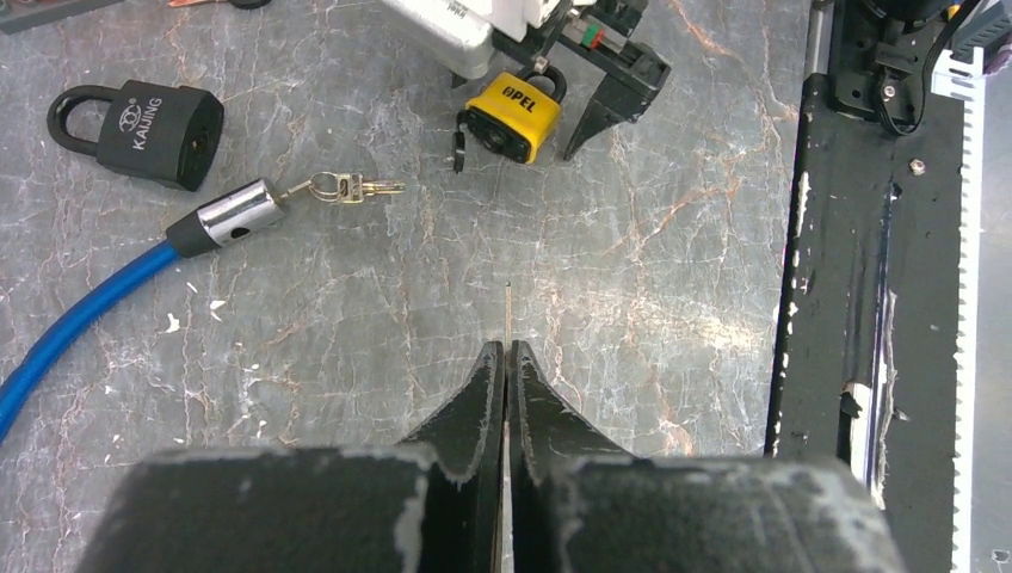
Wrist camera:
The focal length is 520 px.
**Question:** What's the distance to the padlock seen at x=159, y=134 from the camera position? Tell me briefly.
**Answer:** From where the picture was taken, the padlock seen at x=159, y=134 is about 27.8 cm away.

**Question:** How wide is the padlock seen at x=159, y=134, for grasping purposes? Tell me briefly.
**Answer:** The estimated width of the padlock seen at x=159, y=134 is 5.3 cm.

